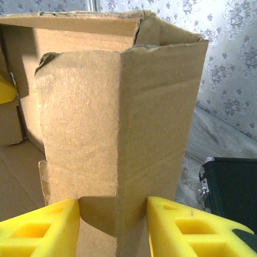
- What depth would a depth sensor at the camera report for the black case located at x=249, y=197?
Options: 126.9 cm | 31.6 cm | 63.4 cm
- 31.6 cm
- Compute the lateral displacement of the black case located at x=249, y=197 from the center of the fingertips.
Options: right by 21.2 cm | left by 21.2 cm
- right by 21.2 cm
